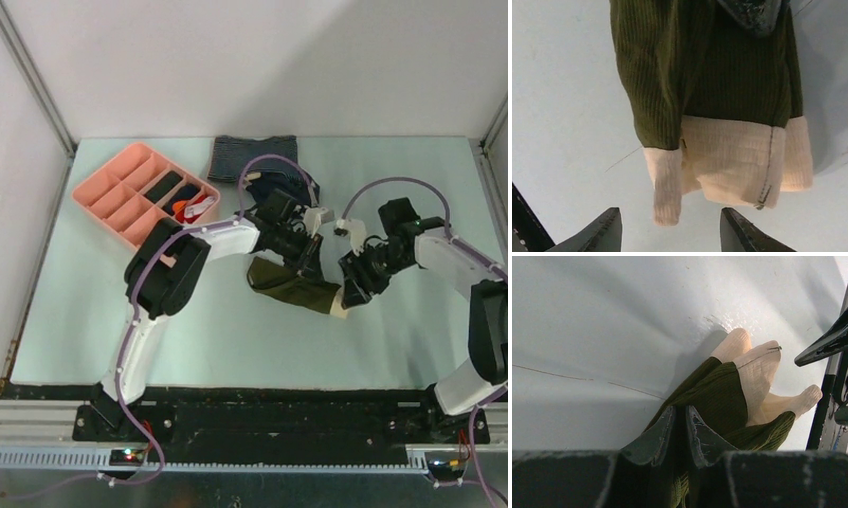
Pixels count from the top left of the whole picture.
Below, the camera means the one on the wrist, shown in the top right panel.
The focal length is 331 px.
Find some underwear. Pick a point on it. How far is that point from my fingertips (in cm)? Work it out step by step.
Where the fingertips would meet: pixel (671, 213), depth ≈ 14.9 cm
Underwear: pixel (704, 75), depth ≈ 15.8 cm
Forward = object depth - fingertip depth = 15.8 - 14.9 = 0.9 cm
Right of the fingertips ≈ 1.6 cm
Down from the fingertips ≈ -6.5 cm
Distance = √(forward² + right² + down²) = √(0.9² + 1.6² + (-6.5)²) = 6.8 cm
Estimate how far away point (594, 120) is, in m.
0.224
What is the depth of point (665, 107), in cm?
14.4
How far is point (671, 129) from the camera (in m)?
0.143
